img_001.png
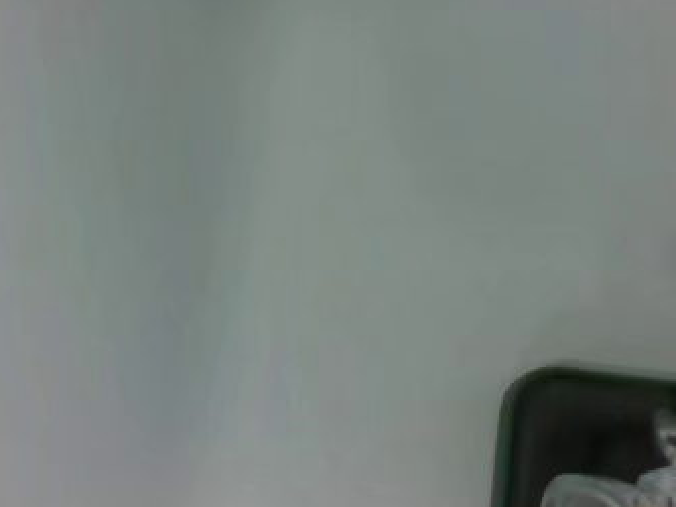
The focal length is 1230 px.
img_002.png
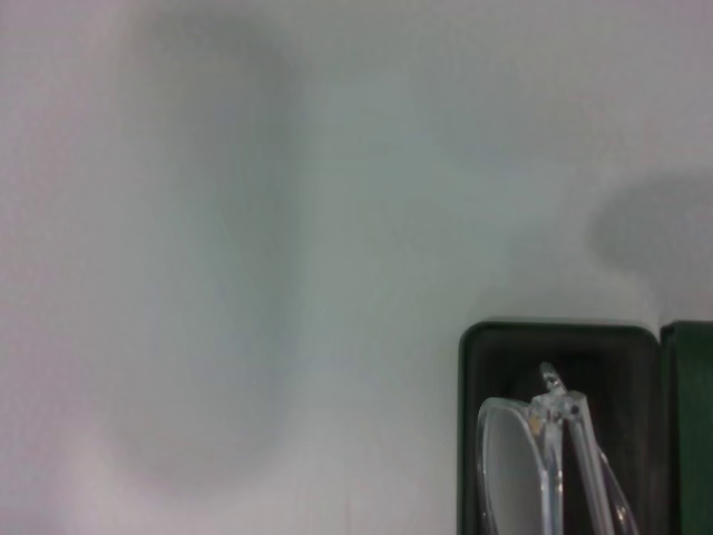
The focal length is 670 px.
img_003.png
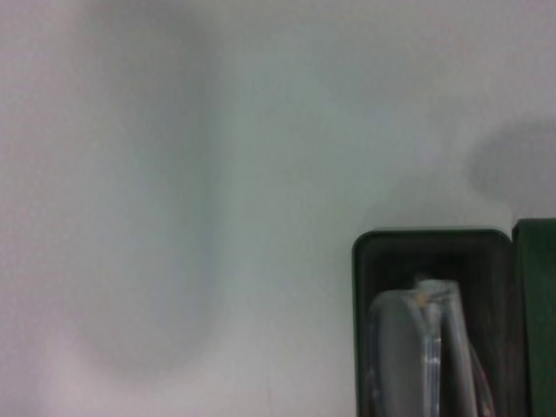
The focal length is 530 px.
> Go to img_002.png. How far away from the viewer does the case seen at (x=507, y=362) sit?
23.1 centimeters
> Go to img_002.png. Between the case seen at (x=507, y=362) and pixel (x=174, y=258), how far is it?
12.7 centimeters
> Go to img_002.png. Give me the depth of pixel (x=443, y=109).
25.3 centimeters
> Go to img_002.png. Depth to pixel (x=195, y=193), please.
25.4 centimeters
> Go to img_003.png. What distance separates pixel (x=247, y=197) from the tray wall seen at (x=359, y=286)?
6.5 centimeters
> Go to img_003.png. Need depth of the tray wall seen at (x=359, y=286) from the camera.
22.8 centimeters
